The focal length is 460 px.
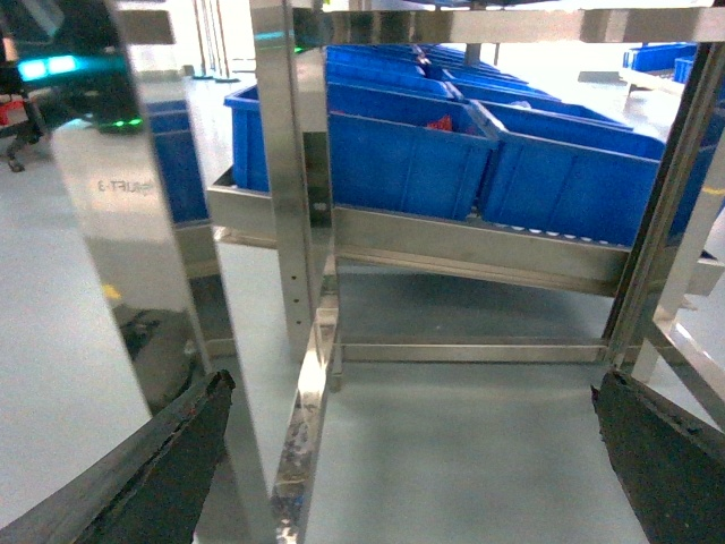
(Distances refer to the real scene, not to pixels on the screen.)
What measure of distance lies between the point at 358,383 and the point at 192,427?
2.793ft

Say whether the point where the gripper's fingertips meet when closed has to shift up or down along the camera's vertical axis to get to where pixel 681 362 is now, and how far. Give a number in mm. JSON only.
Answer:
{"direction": "down", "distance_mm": 101}

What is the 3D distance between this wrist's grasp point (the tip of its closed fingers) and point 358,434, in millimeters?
742

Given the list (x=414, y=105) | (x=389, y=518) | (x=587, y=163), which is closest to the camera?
(x=389, y=518)

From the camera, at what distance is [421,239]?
2.750 ft

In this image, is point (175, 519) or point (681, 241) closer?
point (175, 519)

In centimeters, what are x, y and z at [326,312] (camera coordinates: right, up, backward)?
(-7.2, -5.0, -76.5)

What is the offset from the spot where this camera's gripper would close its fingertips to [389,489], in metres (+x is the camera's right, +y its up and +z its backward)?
(0.022, -0.301, -0.610)

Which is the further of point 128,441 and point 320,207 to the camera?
point 320,207

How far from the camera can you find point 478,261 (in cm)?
86.1

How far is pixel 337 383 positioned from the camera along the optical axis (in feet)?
2.88

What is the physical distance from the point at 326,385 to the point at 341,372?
21.2 centimetres

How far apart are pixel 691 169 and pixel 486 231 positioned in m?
0.32

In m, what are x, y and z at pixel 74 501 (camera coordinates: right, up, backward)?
(-0.043, -0.032, -0.066)

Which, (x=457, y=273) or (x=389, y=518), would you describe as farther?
(x=457, y=273)

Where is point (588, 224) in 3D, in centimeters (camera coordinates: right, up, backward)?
(43.0, 11.3, -89.1)

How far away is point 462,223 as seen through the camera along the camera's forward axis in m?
0.83

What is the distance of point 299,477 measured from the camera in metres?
0.51

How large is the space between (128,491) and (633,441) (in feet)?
0.29

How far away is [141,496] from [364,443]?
754 mm

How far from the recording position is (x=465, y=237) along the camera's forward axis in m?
0.83

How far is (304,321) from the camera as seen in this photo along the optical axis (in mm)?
857

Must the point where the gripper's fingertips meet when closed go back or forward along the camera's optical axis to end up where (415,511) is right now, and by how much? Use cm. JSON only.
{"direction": "forward", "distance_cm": 57.9}

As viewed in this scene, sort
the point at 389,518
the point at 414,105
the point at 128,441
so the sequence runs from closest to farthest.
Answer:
1. the point at 128,441
2. the point at 389,518
3. the point at 414,105

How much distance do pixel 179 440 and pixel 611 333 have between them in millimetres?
965

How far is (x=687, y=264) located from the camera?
28.77 inches

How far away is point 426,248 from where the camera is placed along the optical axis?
0.85 metres
